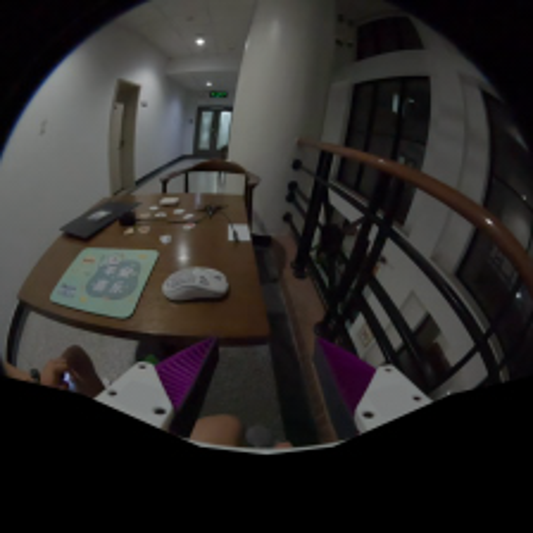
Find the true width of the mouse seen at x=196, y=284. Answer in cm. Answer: 6.2 centimetres
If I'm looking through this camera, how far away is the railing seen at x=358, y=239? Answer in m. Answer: That's 0.775 metres.
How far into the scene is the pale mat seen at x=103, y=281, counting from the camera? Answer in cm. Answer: It's 33.9 centimetres away.
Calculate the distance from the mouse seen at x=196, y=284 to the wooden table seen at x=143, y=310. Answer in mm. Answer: I get 109 millimetres.
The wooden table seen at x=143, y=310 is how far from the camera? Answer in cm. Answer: It's roughly 31.4 centimetres from the lens.
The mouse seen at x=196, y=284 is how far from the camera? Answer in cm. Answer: Around 34.7 centimetres.
